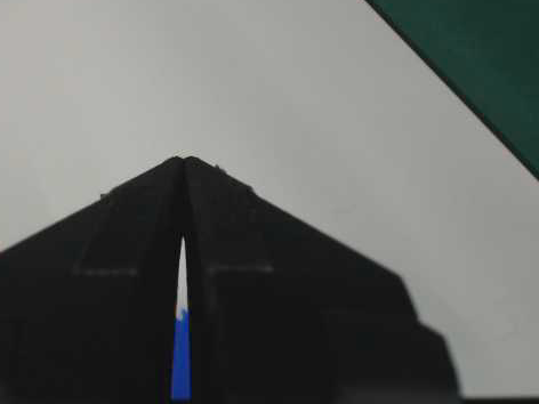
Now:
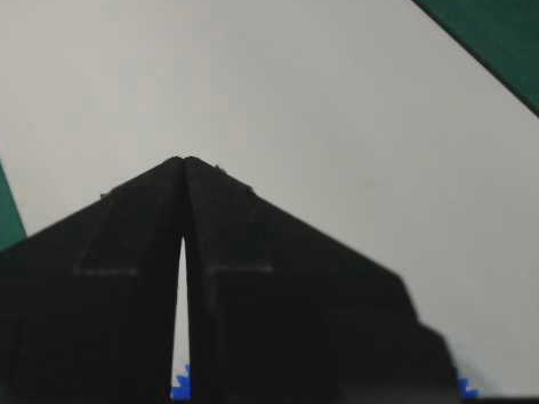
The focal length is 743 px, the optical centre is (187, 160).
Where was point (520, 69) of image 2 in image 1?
[493, 98]
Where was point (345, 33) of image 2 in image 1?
[321, 53]
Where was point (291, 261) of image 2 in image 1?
on the gripper
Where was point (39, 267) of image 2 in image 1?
on the gripper
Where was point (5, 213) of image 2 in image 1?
out of view
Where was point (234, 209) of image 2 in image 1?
on the gripper
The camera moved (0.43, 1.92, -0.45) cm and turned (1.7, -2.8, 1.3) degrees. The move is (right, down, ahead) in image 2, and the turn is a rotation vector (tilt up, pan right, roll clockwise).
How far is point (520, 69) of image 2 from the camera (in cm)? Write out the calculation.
Same point in image 1: (493, 98)
Lens distortion: small
Corrected for the turn = (493, 98) rotated by (-1.7, 2.8, -1.3) degrees = (534, 112)
Shift in y = 112 − 69 = 43 px
Pixels from centre = 112 − 160 = -48 px
Depth = (focal length × move down − pixels from centre × move ahead) ÷ shift = (743 × 1.92 − (-48) × (-0.45)) ÷ 43 = (1426.56 − 21.6) ÷ 43 = 1404.96 ÷ 43 = 32.7 cm
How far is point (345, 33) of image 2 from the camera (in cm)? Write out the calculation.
Same point in image 1: (321, 53)
Lens distortion: small
Corrected for the turn = (321, 53) rotated by (-1.7, 2.8, -1.3) degrees = (356, 71)
Shift in y = 71 − 33 = 38 px
Pixels from centre = 71 − 160 = -89 px
Depth = (focal length × move down − pixels from centre × move ahead) ÷ shift = (743 × 1.92 − (-89) × (-0.45)) ÷ 38 = (1426.56 − 40.05) ÷ 38 = 1386.51 ÷ 38 = 36.5 cm
